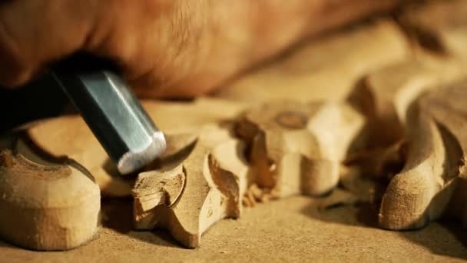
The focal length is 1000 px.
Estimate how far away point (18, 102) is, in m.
0.435
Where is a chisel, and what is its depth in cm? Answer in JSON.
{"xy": [110, 111], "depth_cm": 36.4}
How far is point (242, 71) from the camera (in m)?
0.469
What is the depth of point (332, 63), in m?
0.491
